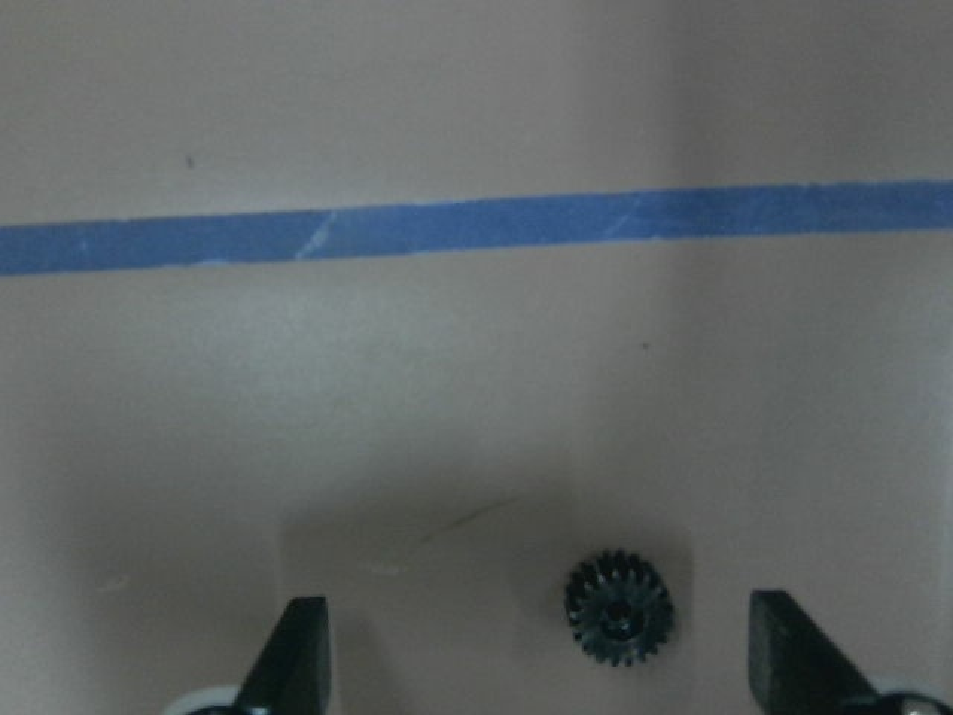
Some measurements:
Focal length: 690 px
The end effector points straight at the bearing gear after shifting 0.7 inches right and 0.2 inches up.
